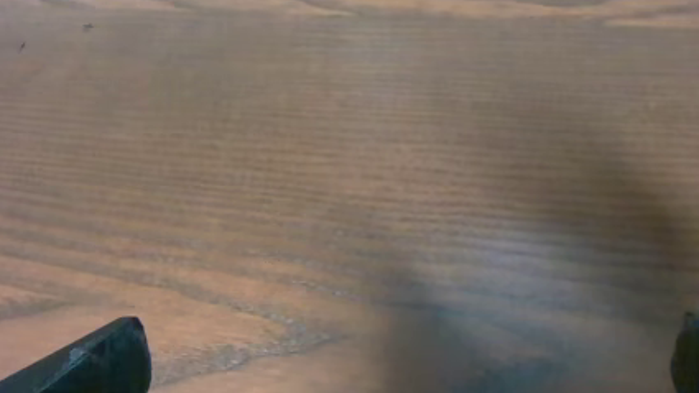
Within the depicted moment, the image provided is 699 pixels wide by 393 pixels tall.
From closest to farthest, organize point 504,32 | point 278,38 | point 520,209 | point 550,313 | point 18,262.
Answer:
point 550,313 → point 520,209 → point 18,262 → point 504,32 → point 278,38

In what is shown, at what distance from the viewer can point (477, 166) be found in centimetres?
23.6

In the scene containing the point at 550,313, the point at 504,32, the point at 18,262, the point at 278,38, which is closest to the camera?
the point at 550,313

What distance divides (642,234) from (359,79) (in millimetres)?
153

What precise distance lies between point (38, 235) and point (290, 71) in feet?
0.458

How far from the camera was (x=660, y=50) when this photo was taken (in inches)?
10.02

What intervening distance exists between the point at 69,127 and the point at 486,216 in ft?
0.709

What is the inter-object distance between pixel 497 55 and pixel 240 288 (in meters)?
0.170

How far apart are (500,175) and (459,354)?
3.18 inches

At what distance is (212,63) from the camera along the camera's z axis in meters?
0.298

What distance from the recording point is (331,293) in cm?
21.7

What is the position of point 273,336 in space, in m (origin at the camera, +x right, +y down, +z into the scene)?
(-0.028, 0.053, 0.212)

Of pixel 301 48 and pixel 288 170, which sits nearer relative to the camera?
pixel 288 170

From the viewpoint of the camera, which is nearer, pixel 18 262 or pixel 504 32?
pixel 18 262

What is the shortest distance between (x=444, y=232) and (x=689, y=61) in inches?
6.19

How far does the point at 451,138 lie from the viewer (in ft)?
0.808

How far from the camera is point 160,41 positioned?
314mm

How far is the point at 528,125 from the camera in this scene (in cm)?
24.3

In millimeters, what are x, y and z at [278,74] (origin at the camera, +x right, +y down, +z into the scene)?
(-37, -65, 286)

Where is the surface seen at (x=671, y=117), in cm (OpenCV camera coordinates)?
(15.1, -3.7, 23.3)

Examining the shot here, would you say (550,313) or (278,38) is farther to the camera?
(278,38)

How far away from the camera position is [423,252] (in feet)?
0.719

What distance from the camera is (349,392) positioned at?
0.643 feet
